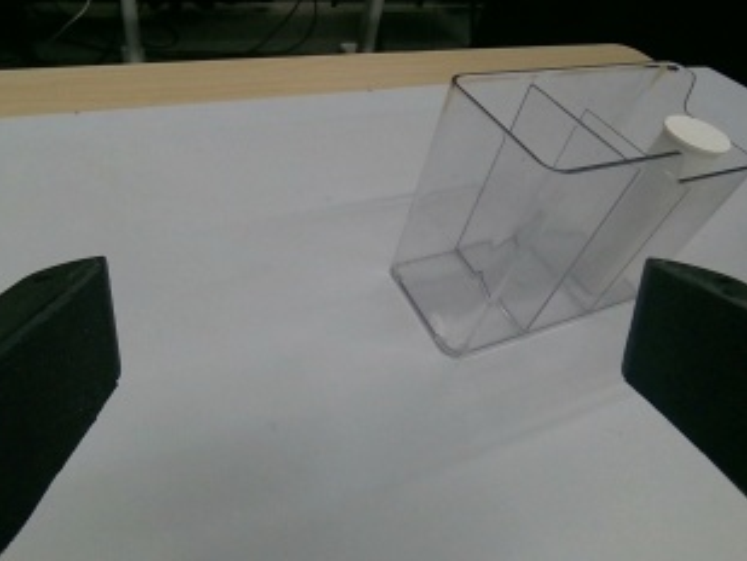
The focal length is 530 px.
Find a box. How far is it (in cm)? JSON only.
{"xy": [499, 259], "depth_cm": 19.2}
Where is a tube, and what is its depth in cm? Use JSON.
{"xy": [658, 187], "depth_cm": 19.3}
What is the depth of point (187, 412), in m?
0.197
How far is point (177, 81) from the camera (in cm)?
39.4
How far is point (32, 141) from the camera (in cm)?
29.3
